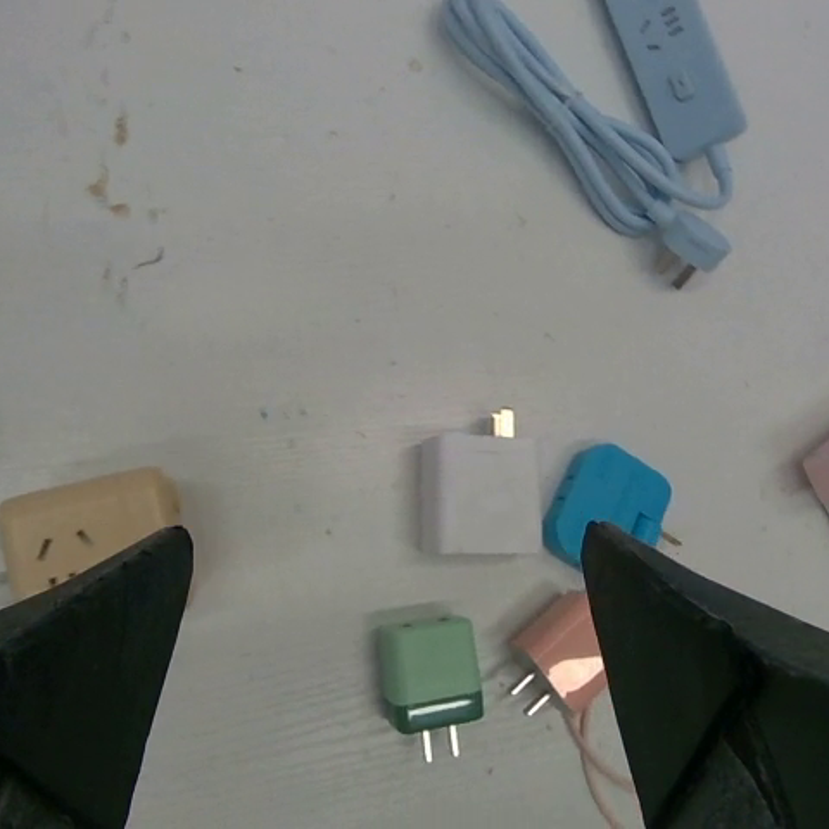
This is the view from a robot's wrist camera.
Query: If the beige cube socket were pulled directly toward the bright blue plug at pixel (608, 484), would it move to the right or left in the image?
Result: Right.
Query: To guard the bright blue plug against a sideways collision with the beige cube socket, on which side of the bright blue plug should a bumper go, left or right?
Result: Left.
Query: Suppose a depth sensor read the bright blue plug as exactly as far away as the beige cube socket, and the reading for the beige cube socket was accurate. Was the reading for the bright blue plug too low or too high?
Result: Too low.
